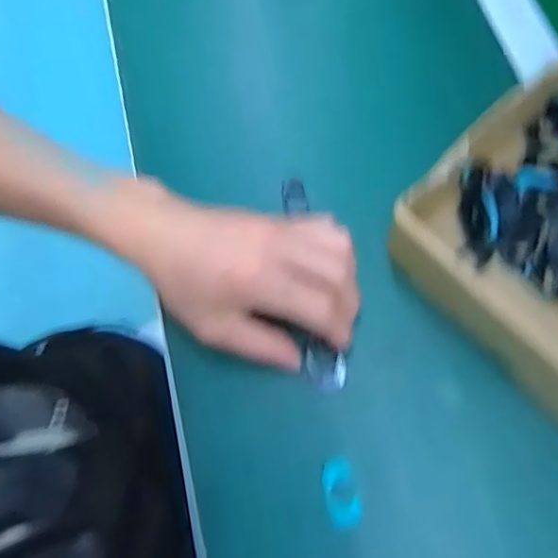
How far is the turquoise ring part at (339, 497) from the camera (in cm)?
29.6
